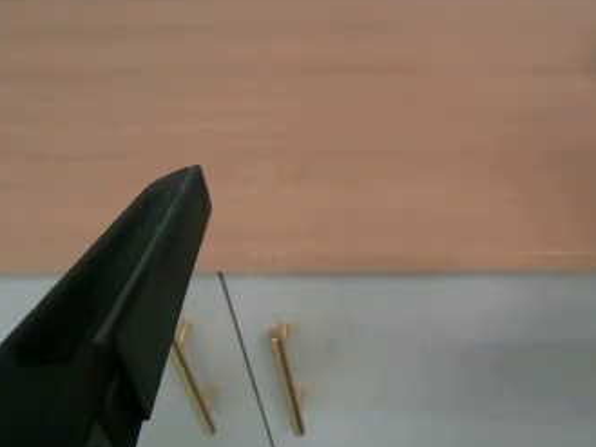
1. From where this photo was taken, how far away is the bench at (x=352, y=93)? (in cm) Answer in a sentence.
In this image, the depth of the bench at (x=352, y=93) is roughly 54.4 cm.
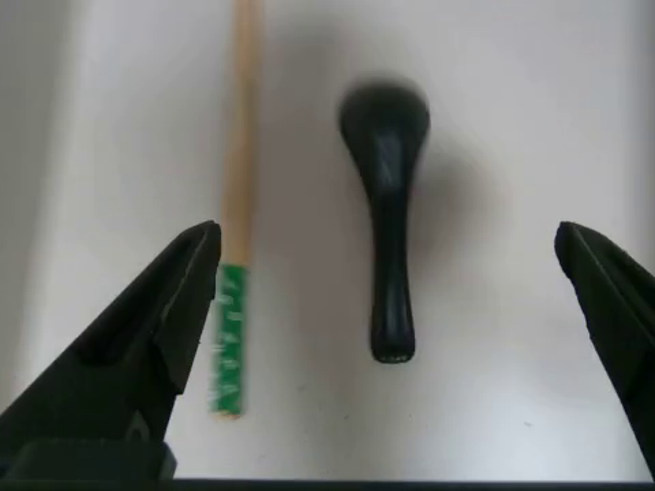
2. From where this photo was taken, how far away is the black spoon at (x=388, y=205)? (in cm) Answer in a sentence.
In this image, the depth of the black spoon at (x=388, y=205) is roughly 22.5 cm.
